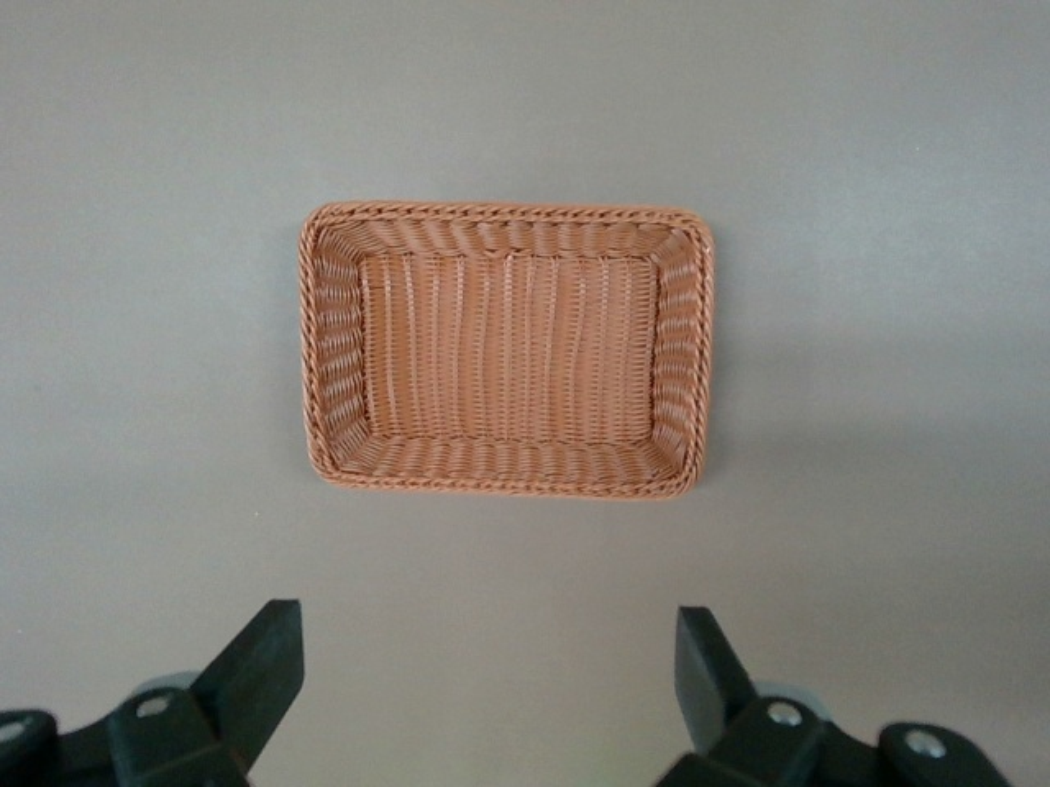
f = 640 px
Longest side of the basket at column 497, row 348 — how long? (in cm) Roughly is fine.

34

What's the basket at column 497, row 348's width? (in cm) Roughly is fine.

24

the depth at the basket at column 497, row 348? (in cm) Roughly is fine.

59

